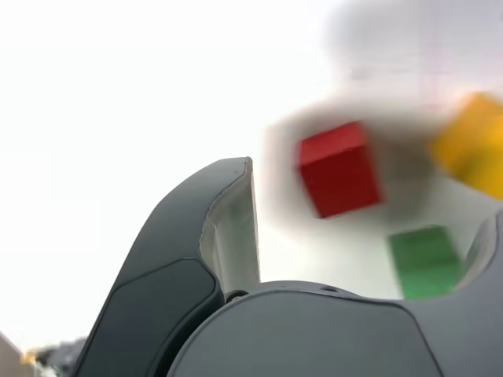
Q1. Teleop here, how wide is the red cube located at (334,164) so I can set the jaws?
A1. Approximately 3.8 centimeters.

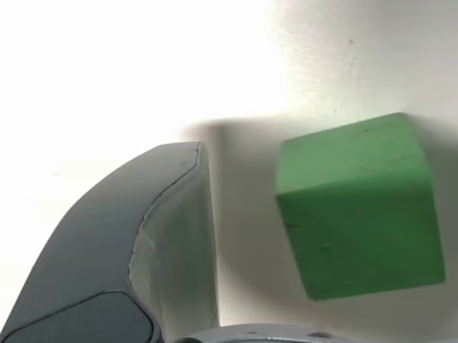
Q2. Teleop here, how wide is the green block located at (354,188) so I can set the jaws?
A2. Approximately 3.9 centimeters.

